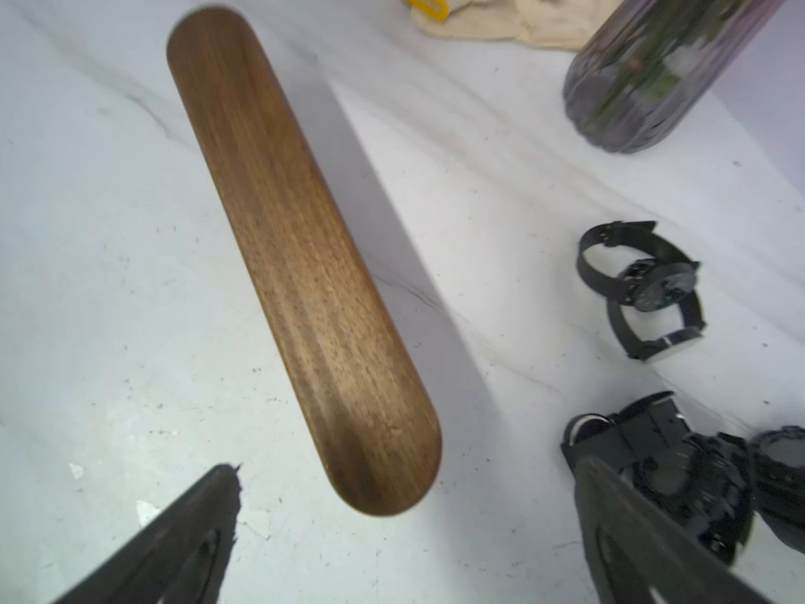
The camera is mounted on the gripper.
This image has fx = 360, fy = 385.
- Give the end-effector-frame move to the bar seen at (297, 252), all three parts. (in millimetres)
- 49 mm to the left, 25 mm up, 86 mm forward
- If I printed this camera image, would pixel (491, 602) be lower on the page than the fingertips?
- yes
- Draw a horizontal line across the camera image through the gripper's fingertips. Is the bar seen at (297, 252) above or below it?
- above
